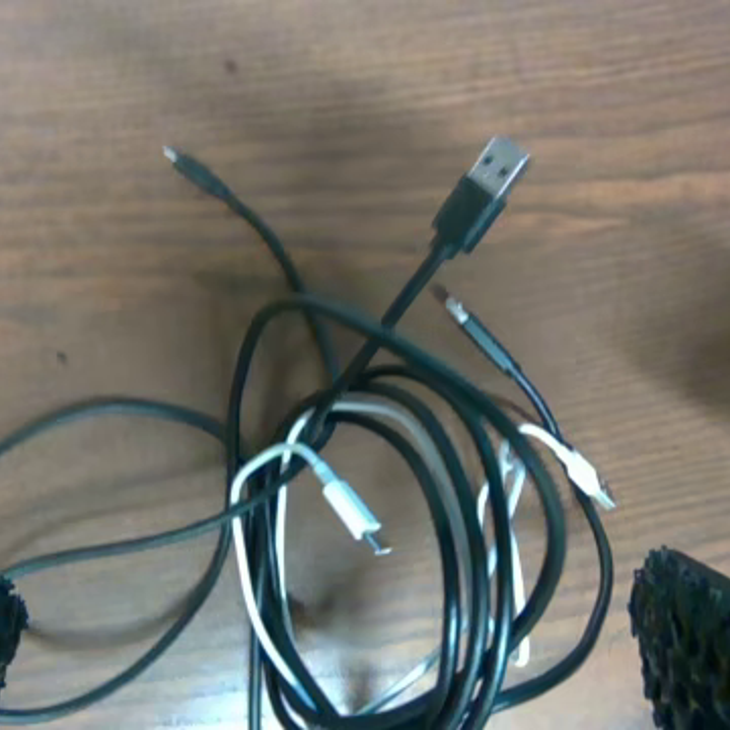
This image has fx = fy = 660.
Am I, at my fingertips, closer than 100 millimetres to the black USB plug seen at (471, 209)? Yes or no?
No.
